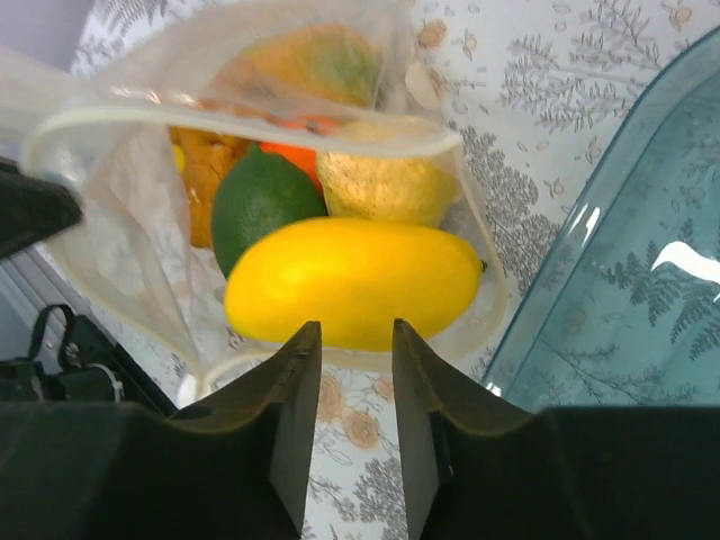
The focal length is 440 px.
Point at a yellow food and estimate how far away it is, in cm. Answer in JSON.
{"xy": [351, 275], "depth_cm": 17.8}
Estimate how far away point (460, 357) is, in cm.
29.6
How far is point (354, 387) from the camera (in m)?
0.33
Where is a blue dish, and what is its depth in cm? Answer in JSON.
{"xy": [615, 325], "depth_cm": 25.5}
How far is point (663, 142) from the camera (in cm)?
24.5
